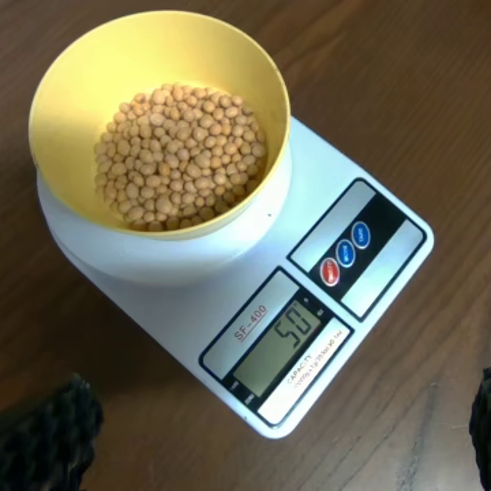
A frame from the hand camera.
**Question:** remaining fingertip advance to the white scale at pixel (263, 326) in meters? Leave out the unit.
**Answer:** 0.125

**Question:** Is the pale yellow bowl at pixel (154, 48) within 0.049 m of the gripper's line of approach?
**Answer:** nope

**Question:** Relative to the TCP, is the white scale at pixel (263, 326) off to the right?
**Answer:** nope

